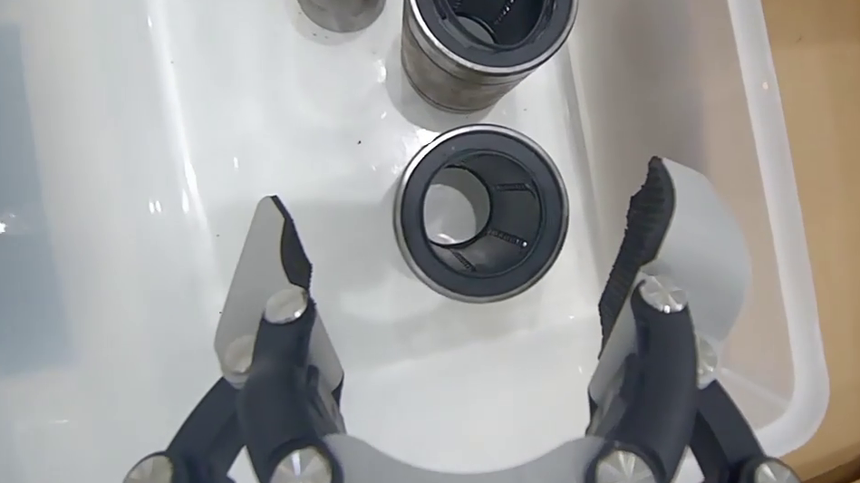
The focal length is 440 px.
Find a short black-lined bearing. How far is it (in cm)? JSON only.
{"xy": [456, 22], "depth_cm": 12.4}
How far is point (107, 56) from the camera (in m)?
0.168
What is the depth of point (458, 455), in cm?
19.6
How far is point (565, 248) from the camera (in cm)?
20.6
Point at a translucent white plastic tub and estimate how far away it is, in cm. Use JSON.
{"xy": [121, 68], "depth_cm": 16.9}
